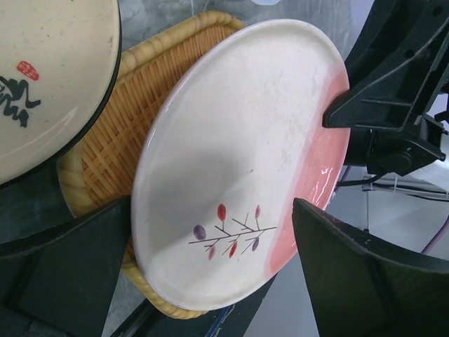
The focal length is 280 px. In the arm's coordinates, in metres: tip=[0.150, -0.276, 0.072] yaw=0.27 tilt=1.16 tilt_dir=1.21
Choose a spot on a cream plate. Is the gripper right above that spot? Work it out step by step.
Cream plate: at (239, 144)
Going straight down, the gripper lands at: (188, 199)
Offset right in the image ≈ 0.029 m
Offset up in the image ≈ 0.033 m
Image right, in the arm's axes = (cos(yaw), sin(yaw)) = (cos(0.27), sin(0.27)) = (0.964, 0.267)
Image up, in the arm's axes = (-sin(yaw), cos(yaw)) = (-0.267, 0.964)
Move = offset right × image right + offset up × image up = 0.029 × (0.964, 0.267) + 0.033 × (-0.267, 0.964) = (0.019, 0.040) m
Goal = tip + move = (0.150, -0.276) + (0.019, 0.040) = (0.169, -0.236) m
Distance to move = √(0.019² + 0.040²) = 0.044 m
Lined up (within 0.02 m)? 0.044 ≥ 0.02, so no
